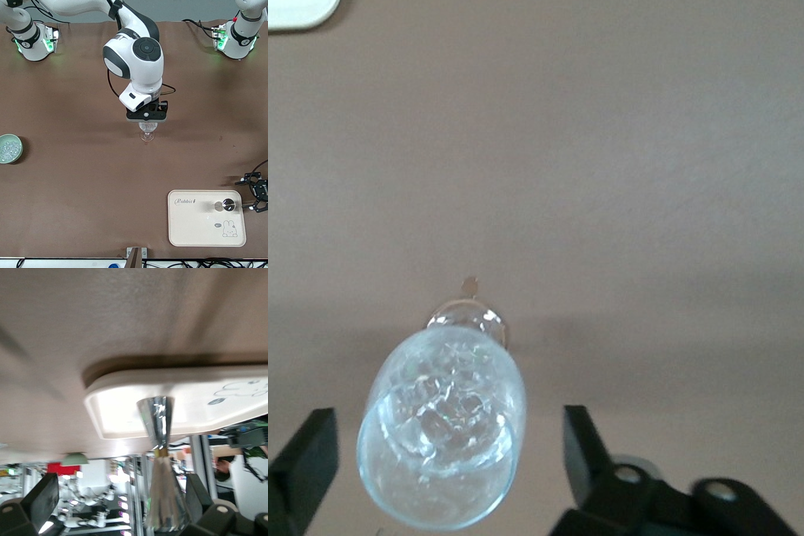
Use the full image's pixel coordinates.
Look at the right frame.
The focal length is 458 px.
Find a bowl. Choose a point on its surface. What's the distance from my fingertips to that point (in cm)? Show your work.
Where the fingertips would meet: at (450, 421), depth ≈ 16.4 cm
Bowl: at (444, 443), depth ≈ 18.2 cm
Ahead = object depth - fingertip depth = 18.2 - 16.4 = 1.8 cm
Right of the fingertips ≈ -0.4 cm
Down from the fingertips ≈ 1.6 cm
Straight-line distance = √(ahead² + right² + down²) = √(1.8² + (-0.4)² + 1.6²) = 2.4 cm
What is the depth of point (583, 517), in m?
0.087
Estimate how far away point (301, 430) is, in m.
0.134
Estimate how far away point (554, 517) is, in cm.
37.6
